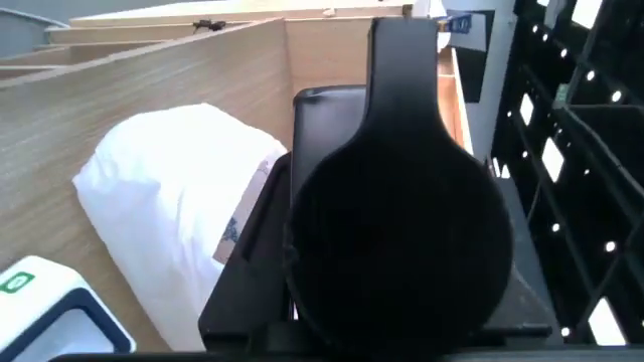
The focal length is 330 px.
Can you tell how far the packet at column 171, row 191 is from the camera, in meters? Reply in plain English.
From the viewpoint of this photo, the packet at column 171, row 191 is 0.292 m away.
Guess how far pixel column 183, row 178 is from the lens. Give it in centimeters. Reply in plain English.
Along the camera's viewing axis, pixel column 183, row 178 is 29.7 cm out.
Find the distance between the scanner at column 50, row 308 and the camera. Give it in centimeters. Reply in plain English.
The scanner at column 50, row 308 sits 22.4 cm from the camera.
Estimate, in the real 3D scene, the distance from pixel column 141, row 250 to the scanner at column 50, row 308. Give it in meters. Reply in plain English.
distance from pixel column 141, row 250 to the scanner at column 50, row 308 is roughly 0.078 m
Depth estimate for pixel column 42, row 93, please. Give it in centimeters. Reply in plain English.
From the lens, pixel column 42, row 93 is about 25.6 cm away.
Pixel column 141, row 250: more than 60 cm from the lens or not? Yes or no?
no
